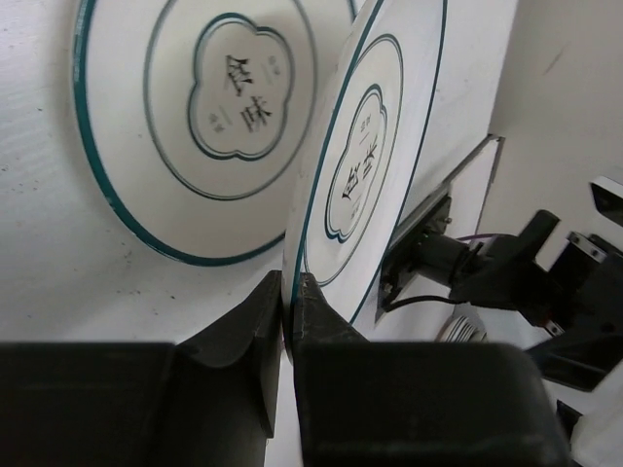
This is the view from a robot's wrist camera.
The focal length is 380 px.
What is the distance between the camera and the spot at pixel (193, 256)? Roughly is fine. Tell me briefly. Estimated at 9 inches.
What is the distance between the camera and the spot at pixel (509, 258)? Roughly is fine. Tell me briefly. Estimated at 14 inches.
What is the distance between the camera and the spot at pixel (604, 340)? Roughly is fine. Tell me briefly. Estimated at 11 inches.
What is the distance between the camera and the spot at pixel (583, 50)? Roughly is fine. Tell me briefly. Estimated at 22 inches.
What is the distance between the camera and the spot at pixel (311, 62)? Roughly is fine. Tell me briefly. Estimated at 9 inches.
